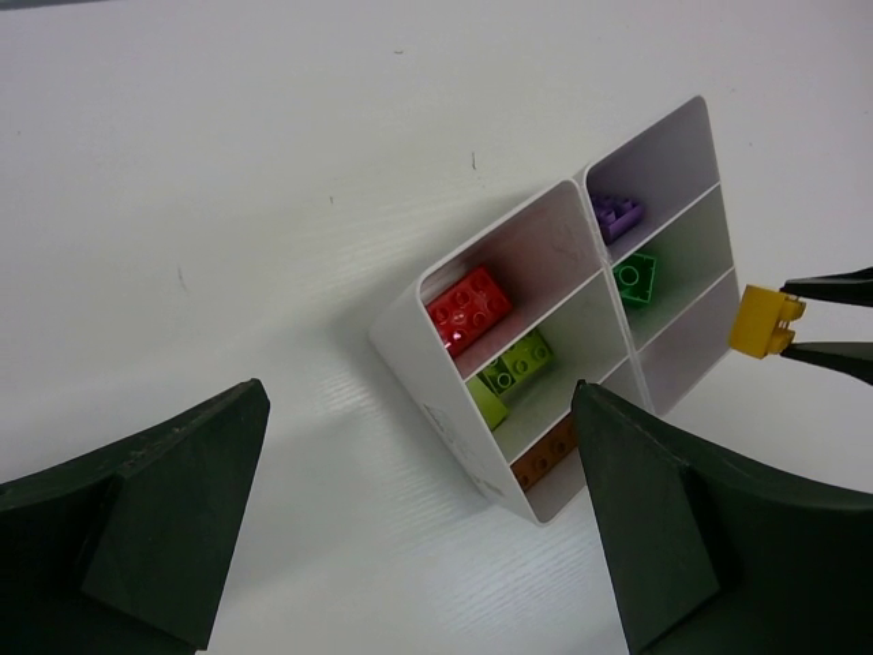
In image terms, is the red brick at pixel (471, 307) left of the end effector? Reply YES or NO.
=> NO
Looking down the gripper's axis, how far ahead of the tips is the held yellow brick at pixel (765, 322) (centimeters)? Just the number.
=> 9.0
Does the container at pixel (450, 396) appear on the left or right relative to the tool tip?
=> right
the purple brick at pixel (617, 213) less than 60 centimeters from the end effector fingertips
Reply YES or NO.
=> YES
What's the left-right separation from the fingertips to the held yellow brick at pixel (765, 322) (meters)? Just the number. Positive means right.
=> 0.170
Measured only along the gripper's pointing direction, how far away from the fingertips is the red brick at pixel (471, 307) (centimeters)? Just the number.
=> 13.0
